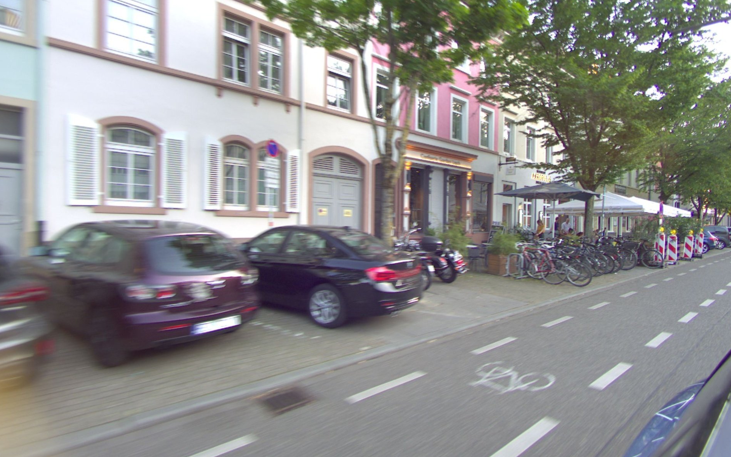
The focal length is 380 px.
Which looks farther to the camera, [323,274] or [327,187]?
[327,187]

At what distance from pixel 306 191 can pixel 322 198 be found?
863 mm

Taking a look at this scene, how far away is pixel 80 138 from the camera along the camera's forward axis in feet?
26.4

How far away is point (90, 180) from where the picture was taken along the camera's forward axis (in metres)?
8.18

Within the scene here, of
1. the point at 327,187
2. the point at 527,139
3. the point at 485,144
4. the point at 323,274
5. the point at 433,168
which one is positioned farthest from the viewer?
the point at 527,139

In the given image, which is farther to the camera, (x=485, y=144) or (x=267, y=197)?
(x=485, y=144)

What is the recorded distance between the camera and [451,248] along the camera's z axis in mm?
9513

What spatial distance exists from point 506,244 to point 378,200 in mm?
4901

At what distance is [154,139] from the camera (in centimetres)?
914

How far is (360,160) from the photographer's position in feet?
43.8

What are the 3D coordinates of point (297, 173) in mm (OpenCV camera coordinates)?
(-2042, -1608, 11470)

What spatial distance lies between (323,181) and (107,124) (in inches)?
237

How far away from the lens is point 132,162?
9380 millimetres

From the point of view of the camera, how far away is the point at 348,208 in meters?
13.2

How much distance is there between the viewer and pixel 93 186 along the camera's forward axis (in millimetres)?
8232

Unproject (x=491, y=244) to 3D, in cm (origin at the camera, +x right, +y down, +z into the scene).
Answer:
(366, 45, 1110)

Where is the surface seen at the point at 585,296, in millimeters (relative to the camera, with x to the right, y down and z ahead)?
(4957, 1463, 8690)

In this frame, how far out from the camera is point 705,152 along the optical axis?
22122 mm

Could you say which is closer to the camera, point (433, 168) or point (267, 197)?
point (267, 197)

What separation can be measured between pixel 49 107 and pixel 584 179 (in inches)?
661

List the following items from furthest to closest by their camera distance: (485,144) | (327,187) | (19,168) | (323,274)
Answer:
(485,144) > (327,187) > (19,168) > (323,274)

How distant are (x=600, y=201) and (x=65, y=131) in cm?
1920

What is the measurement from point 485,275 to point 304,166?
6.15m
